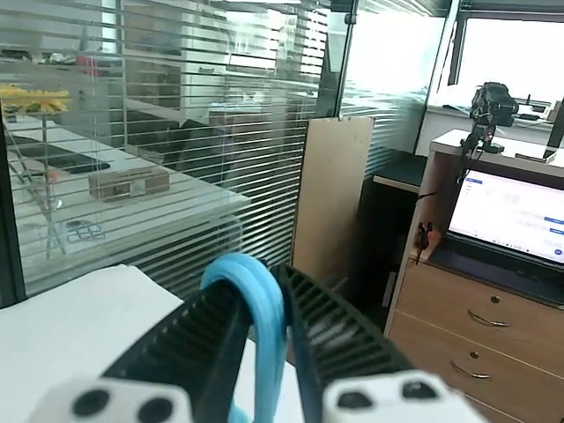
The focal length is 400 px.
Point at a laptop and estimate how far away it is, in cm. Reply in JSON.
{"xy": [504, 238], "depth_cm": 145.5}
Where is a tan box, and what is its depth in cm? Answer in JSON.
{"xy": [108, 185], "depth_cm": 77.0}
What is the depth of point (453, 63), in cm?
212.6
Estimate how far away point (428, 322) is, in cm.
138.2
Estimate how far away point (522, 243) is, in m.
1.431
